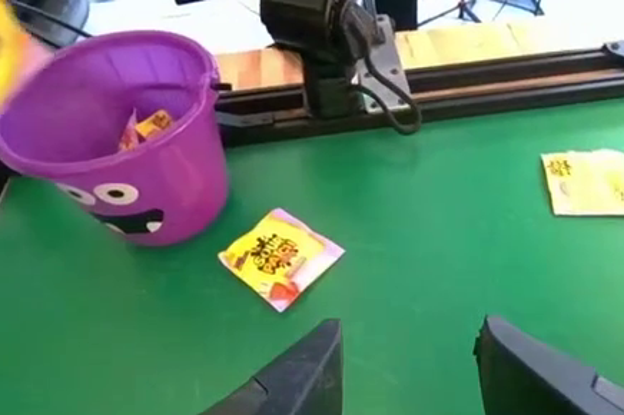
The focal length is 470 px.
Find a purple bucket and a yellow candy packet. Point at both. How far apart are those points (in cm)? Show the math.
Purple bucket: at (152, 188), depth ≈ 34.0 cm
Yellow candy packet: at (279, 256), depth ≈ 40.5 cm
Difference in the image plane ≈ 9.6 cm
Depth difference = 40.5 − 34.0 = 6.5 cm
Straight-line distance = √(difference in the image plane² + depth difference²) = √(9.6² + 6.5²) = 11.6 cm
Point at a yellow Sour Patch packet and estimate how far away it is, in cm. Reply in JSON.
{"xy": [590, 183], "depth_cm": 44.0}
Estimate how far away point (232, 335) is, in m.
0.372
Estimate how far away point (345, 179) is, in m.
0.466
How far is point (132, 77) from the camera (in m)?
0.413
